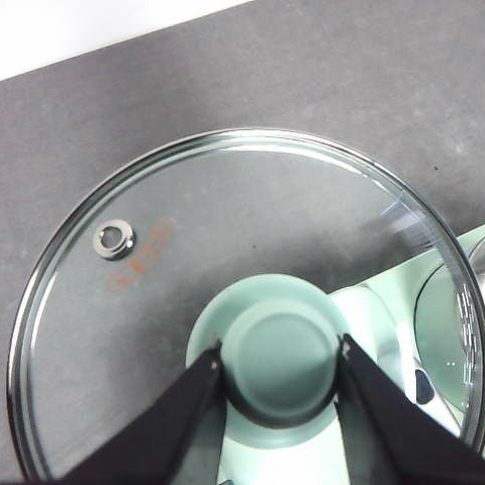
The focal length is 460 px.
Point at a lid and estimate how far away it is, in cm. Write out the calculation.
Location: (160, 257)
Endpoints: (20, 306), (481, 306)
Span in pixels = 481 - 20 = 461 px
True span ≈ 14.9 cm
Depth = focal length · true span / span in pixels = 460 · 14.9 / 461 = 14.9 cm
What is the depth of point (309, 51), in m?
0.552
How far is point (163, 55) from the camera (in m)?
0.533
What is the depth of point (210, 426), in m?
0.100
